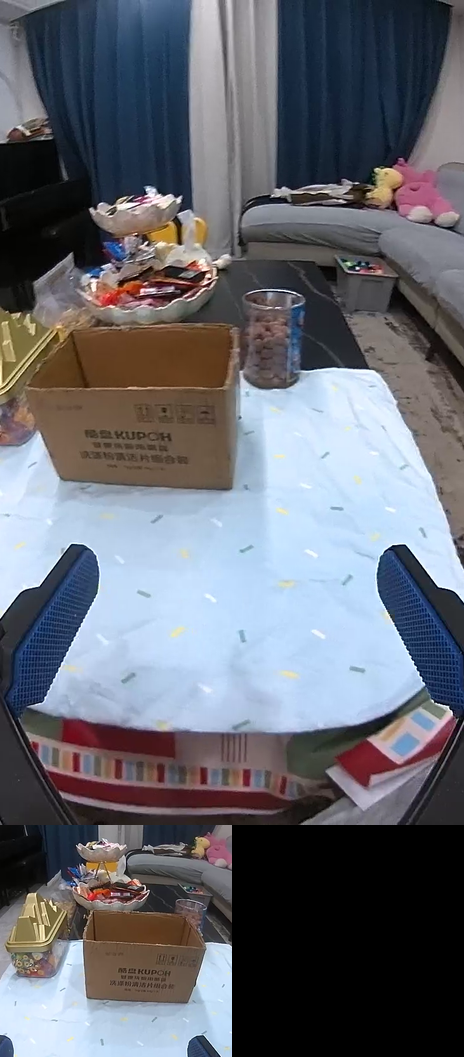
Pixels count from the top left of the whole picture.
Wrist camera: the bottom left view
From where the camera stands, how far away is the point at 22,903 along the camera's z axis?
217.9cm

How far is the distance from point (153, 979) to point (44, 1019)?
241 millimetres

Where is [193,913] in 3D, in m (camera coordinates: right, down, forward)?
(0.223, -0.085, 0.588)

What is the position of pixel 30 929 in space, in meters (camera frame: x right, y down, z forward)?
(-0.198, -0.031, 0.468)

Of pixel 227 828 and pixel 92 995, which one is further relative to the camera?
pixel 227 828

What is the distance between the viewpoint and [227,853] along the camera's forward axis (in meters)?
2.161

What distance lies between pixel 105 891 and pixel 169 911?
332mm

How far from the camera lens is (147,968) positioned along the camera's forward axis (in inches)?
15.88

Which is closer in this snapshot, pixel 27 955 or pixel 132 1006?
pixel 132 1006

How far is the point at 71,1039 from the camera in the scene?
0.366 m

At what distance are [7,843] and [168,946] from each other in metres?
1.894

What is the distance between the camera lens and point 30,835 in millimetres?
2209

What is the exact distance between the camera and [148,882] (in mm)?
2120

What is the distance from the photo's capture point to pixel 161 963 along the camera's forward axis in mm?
395

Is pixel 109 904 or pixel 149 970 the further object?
pixel 109 904

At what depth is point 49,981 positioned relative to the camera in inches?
19.87

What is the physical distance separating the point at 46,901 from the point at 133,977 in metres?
0.324

